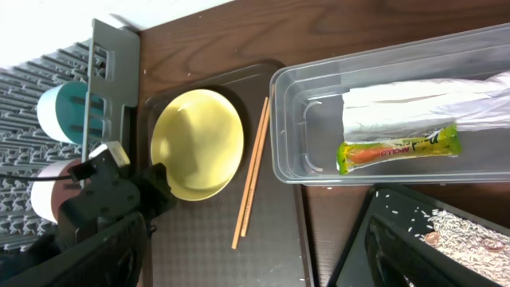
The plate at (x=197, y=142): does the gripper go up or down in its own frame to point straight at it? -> It's down in the gripper's frame.
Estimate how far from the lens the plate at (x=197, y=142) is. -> Maybe 17.7 inches.
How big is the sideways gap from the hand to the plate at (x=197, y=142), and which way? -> Just about 3.9 inches left.
